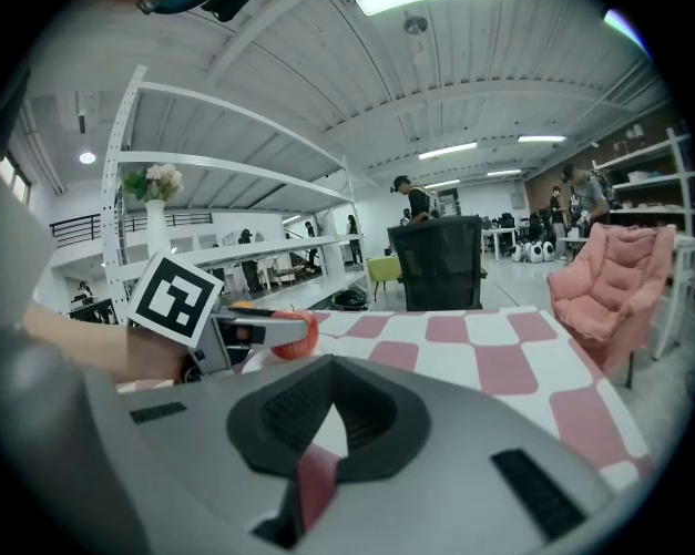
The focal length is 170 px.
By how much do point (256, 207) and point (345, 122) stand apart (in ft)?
6.885

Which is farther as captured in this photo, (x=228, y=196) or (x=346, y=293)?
(x=346, y=293)

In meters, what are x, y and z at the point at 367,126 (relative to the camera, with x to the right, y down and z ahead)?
(0.322, -2.260, 2.002)

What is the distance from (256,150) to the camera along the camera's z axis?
103.2cm

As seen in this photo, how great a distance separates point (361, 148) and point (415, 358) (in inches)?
152.96

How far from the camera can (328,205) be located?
1797 mm

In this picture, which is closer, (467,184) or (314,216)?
(314,216)

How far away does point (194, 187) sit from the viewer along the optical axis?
651mm

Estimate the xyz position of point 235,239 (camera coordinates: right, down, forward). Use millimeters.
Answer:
(-3431, -1161, 4477)

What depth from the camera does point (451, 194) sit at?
14.512 feet

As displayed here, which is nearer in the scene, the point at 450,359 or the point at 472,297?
the point at 450,359

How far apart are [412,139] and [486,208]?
10.661ft

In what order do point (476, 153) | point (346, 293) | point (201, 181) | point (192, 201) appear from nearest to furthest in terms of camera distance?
1. point (201, 181)
2. point (192, 201)
3. point (346, 293)
4. point (476, 153)

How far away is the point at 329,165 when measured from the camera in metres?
1.638

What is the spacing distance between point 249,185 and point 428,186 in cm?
540.6

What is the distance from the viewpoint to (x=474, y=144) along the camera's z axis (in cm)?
228.2

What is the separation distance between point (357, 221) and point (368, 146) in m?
2.304

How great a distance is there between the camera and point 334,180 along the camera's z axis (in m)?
4.001

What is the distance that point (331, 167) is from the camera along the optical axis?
1.696 metres

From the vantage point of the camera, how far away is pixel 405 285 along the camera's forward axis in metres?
1.069

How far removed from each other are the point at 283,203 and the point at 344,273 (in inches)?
44.74

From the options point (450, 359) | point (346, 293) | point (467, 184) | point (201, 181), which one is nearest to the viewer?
point (450, 359)

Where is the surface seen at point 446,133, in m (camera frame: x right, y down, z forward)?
(2.038, -2.913, 2.504)
